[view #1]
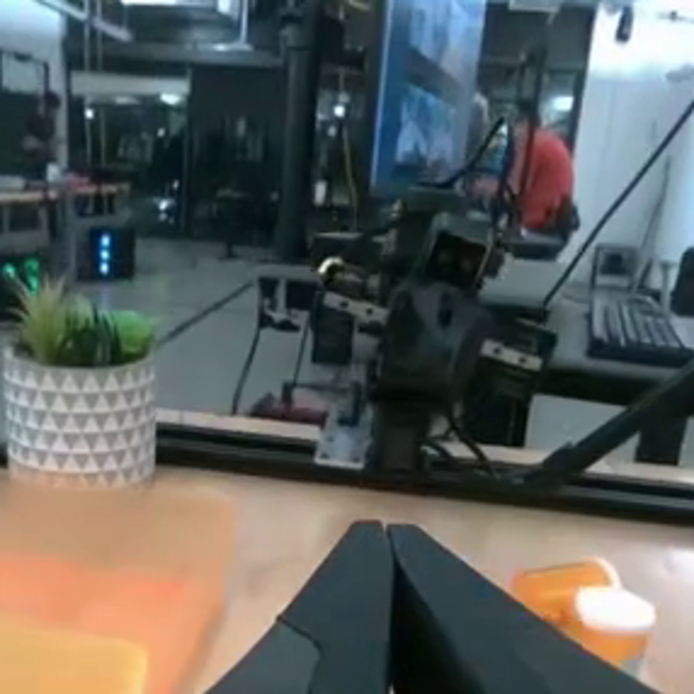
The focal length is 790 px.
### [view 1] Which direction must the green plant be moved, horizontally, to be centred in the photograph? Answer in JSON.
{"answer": "right"}

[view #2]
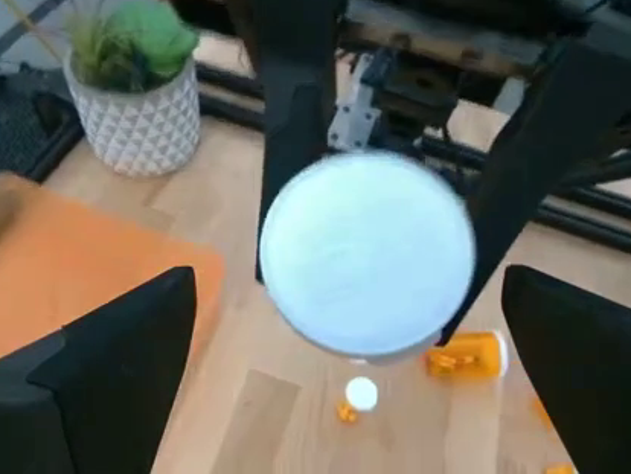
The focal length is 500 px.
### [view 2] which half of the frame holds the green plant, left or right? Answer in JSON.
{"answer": "left"}

